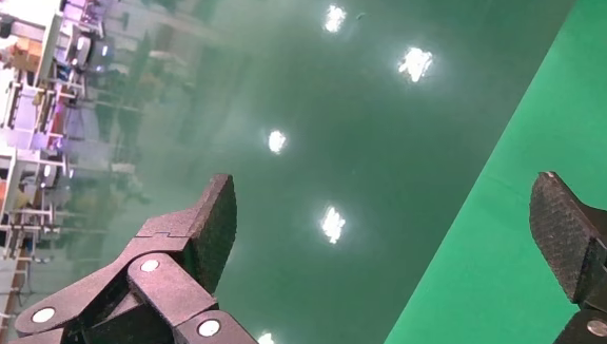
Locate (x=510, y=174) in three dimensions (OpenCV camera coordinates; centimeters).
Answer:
(15.4, 0.2, 32.6)

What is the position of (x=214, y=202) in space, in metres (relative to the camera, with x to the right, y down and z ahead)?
(-0.026, 0.009, 0.139)

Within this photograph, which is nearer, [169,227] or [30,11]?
[169,227]

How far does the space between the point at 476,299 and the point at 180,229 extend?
0.931 feet

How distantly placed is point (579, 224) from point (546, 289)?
0.215 metres

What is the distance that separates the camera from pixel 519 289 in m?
0.314

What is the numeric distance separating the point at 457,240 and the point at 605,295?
284mm

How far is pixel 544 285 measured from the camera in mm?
298

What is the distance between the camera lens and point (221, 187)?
14.7 cm

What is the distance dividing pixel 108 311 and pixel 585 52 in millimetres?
315

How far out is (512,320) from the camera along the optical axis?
1.036ft

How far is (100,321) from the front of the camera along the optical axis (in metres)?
0.102

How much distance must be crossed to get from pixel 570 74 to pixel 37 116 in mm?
5172

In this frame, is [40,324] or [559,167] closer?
[40,324]

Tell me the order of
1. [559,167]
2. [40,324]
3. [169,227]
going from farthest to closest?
[559,167], [169,227], [40,324]

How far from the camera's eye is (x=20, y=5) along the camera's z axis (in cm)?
446.6

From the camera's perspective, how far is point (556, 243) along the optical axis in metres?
0.128

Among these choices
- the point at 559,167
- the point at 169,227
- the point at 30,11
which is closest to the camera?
the point at 169,227

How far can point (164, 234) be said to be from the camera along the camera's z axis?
0.125 meters

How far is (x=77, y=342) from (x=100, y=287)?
0.013 meters

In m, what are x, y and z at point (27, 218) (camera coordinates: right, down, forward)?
(-2.647, 0.451, 4.758)

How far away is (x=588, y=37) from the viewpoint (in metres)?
0.286

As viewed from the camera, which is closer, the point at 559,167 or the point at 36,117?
the point at 559,167
